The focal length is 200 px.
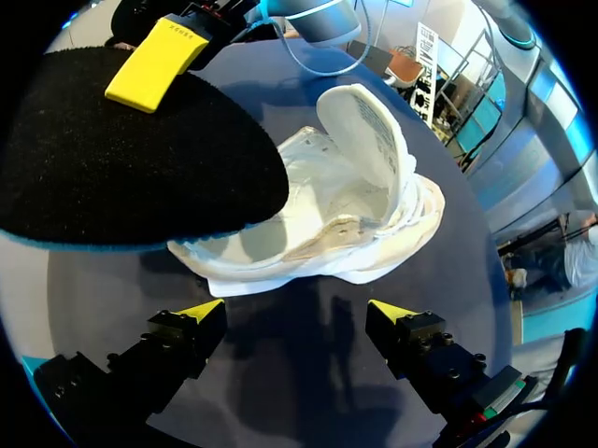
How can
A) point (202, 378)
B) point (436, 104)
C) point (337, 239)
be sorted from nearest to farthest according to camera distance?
point (337, 239) < point (202, 378) < point (436, 104)

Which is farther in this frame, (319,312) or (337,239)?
(319,312)

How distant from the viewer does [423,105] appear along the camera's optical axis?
1418mm

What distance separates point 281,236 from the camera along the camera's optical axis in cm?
19.8

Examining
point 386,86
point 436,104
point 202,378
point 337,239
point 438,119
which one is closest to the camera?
point 337,239

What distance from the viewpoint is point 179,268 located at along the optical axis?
0.197m

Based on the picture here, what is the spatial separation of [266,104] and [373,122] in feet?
1.043

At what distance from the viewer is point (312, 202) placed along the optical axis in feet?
0.651

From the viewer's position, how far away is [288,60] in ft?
1.427

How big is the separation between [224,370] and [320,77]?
0.590m

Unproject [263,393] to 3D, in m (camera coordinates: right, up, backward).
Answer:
(-0.035, -0.172, -0.150)

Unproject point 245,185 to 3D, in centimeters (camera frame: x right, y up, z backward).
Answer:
(-1.8, 1.5, -6.5)

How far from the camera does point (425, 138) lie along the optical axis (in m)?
0.313

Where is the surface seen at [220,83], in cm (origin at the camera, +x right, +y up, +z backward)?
(-19.1, 35.9, -36.3)

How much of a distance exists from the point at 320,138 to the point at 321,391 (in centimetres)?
23.5

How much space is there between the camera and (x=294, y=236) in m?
0.200

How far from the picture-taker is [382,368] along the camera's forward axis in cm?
16.4

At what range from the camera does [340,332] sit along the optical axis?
0.181 meters

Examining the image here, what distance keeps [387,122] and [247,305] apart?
19.4 centimetres

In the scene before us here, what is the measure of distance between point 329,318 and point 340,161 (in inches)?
5.94

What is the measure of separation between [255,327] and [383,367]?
0.149 meters

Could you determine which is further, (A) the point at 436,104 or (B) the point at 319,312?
(A) the point at 436,104
